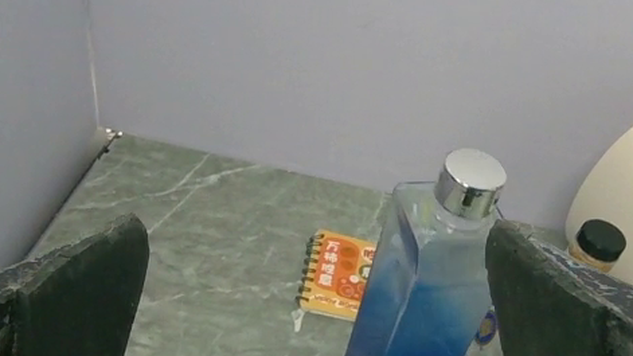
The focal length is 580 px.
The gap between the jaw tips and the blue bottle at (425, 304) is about 19.7 cm.
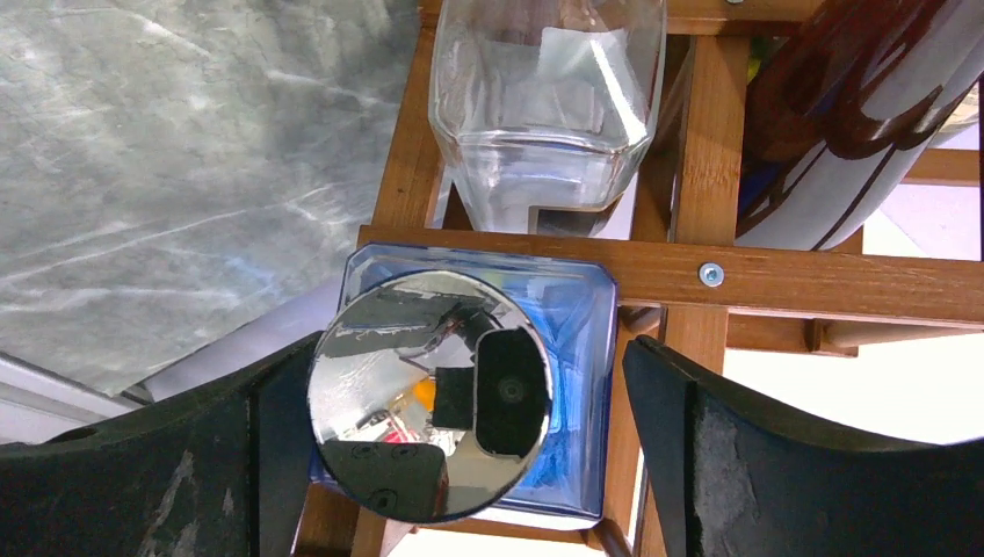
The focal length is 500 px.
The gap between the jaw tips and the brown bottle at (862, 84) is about 13.2 cm.
